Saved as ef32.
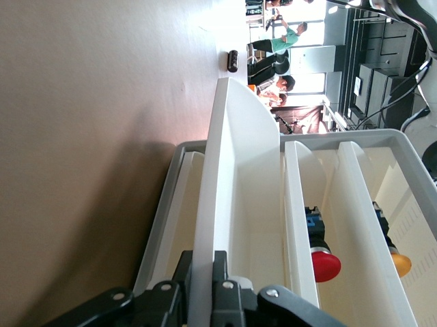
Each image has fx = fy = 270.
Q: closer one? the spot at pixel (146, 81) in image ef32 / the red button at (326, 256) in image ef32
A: The red button at (326, 256) in image ef32.
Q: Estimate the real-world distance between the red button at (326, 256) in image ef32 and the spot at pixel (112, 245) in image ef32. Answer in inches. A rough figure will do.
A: 7 in.
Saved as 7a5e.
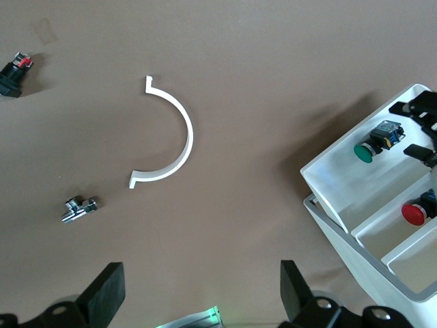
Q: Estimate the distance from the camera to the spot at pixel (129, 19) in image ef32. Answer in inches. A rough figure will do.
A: 10 in.
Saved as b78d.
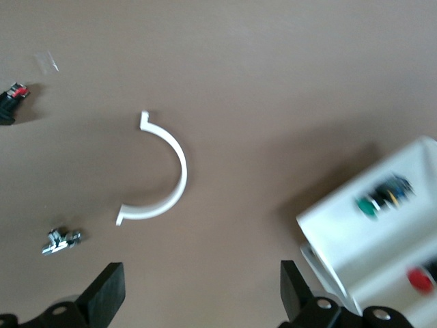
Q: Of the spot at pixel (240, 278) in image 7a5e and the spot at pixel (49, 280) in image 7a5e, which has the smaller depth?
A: The spot at pixel (49, 280) in image 7a5e.
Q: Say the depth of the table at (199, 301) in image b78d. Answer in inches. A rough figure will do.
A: 22 in.
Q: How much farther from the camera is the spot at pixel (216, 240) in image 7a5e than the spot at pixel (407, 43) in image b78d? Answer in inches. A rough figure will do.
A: 5 in.
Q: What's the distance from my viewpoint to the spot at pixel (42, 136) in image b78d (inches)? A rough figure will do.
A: 16 in.
